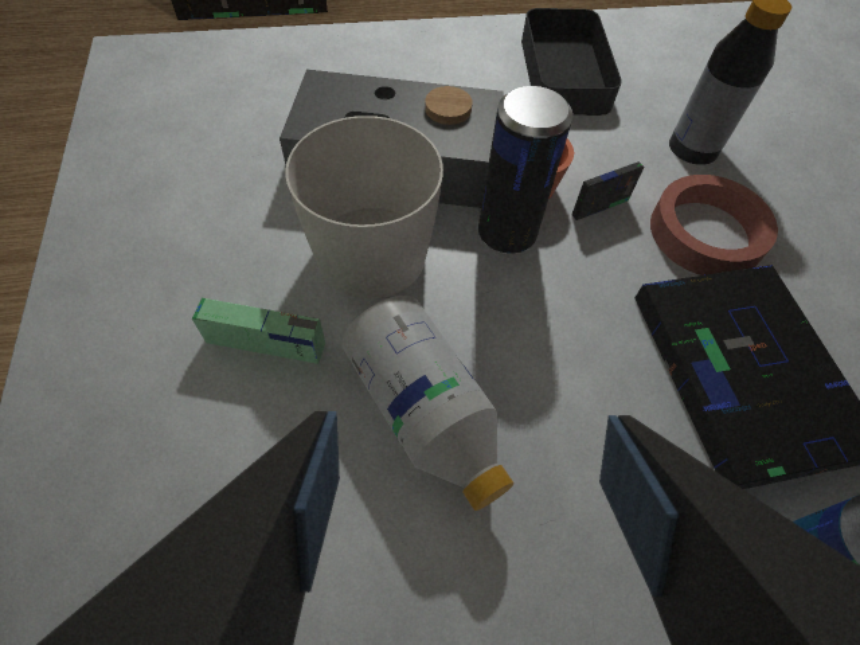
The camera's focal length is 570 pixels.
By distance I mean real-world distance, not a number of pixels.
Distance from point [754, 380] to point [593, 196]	19.8 cm
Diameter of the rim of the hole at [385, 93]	1.9 cm
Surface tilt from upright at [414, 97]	90 degrees
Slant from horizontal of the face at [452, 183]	90 degrees
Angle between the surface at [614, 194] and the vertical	0 degrees
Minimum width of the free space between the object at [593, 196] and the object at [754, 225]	2.4 cm
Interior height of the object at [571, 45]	3.0 cm
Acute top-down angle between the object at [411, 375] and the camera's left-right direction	58 degrees
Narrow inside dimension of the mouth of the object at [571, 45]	8.1 cm
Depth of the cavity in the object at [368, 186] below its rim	9.0 cm
